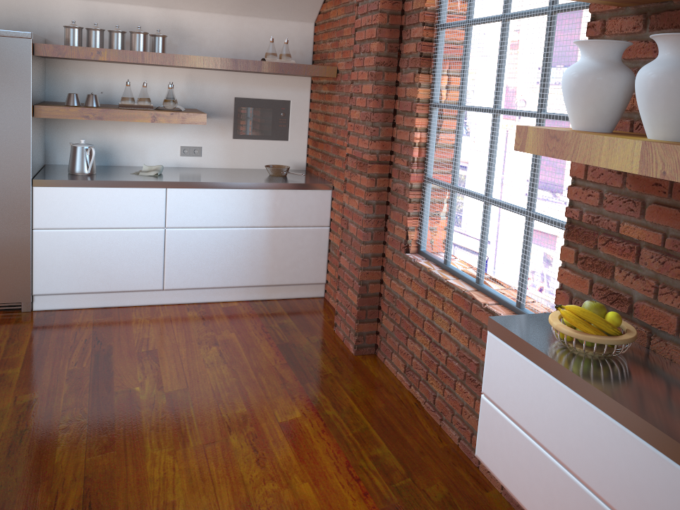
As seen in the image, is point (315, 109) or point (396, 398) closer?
point (396, 398)

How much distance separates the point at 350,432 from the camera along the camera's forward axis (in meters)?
2.97

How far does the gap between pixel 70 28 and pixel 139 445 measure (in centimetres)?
269

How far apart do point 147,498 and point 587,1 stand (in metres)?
2.29

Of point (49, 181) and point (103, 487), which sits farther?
point (49, 181)

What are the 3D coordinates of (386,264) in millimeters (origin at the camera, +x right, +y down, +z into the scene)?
(268, 54, 3640)

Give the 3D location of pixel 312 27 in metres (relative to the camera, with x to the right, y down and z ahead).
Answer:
(-0.23, -1.83, 4.84)

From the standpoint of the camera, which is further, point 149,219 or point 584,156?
point 149,219

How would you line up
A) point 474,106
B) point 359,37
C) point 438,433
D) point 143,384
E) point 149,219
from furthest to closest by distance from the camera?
point 149,219, point 359,37, point 143,384, point 438,433, point 474,106

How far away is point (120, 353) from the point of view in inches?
141

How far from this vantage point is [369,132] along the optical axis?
344cm

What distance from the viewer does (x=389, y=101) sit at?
11.2 feet

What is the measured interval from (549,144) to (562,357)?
0.58m

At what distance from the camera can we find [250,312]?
14.2 feet

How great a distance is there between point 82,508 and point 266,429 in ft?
2.74

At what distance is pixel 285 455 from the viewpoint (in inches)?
109

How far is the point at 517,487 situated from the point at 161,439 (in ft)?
5.15

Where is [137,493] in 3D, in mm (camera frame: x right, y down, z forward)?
(-761, 885, 2464)

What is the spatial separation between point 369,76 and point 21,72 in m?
2.12

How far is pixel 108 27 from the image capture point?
4363 mm

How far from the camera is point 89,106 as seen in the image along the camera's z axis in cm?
406

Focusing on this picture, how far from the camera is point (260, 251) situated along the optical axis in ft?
14.6

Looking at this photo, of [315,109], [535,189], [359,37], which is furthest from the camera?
[315,109]
